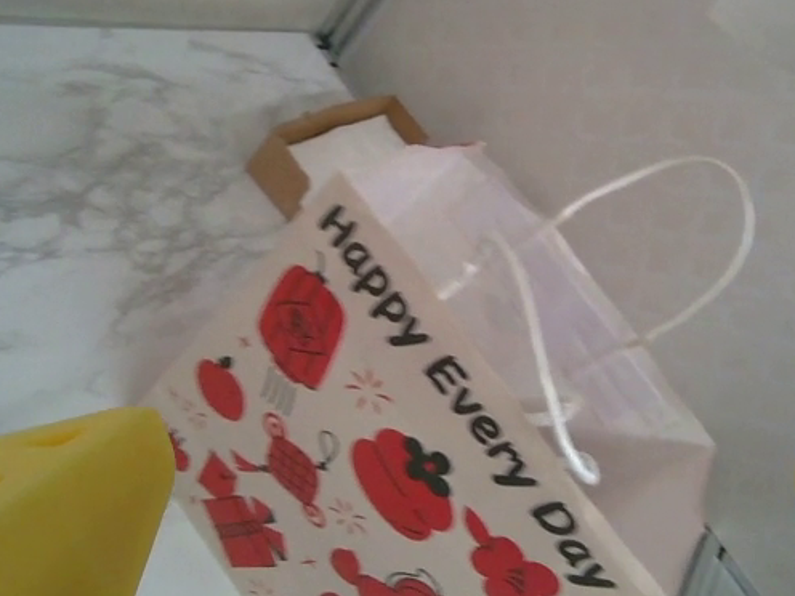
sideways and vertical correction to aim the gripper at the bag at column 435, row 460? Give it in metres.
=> left 0.023 meters, down 0.139 meters
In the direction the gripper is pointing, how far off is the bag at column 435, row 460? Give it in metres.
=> 0.122 meters
